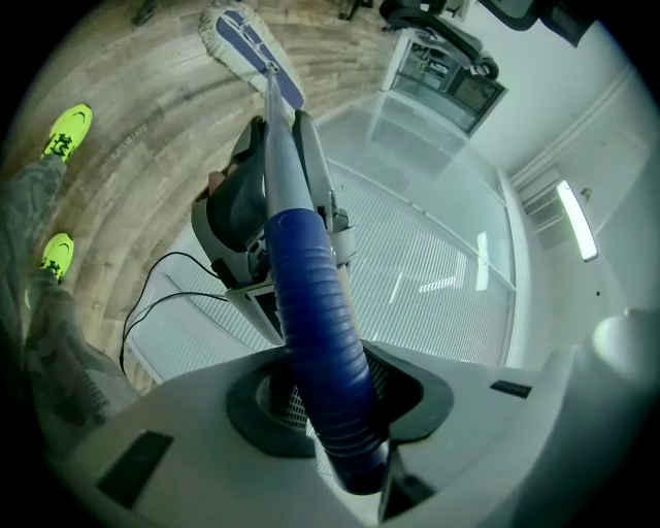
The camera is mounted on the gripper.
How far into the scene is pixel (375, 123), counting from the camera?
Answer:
~137.1 centimetres
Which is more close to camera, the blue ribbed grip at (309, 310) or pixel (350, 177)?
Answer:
The blue ribbed grip at (309, 310)
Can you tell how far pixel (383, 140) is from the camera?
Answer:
~125.4 centimetres
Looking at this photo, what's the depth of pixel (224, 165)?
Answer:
~77.8 centimetres
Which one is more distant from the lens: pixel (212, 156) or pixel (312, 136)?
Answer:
Pixel (212, 156)
